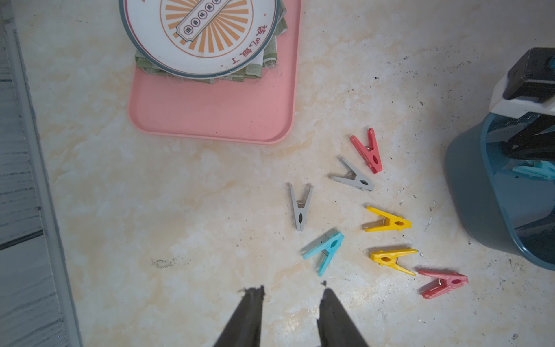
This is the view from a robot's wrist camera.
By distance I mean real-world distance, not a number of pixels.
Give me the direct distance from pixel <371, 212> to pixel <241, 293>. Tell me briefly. approx 19.1 centimetres
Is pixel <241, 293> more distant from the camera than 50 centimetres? no
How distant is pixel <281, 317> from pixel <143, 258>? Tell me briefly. Approximately 18.8 centimetres.
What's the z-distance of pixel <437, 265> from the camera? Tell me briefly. 24.4 centimetres or so.
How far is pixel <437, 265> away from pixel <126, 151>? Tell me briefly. Roughly 42.9 centimetres in a straight line.
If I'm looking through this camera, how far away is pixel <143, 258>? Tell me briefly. Estimated at 24.6 centimetres.
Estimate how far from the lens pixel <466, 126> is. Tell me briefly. Its depth is about 26.3 centimetres.
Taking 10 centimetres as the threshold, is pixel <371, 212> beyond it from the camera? yes
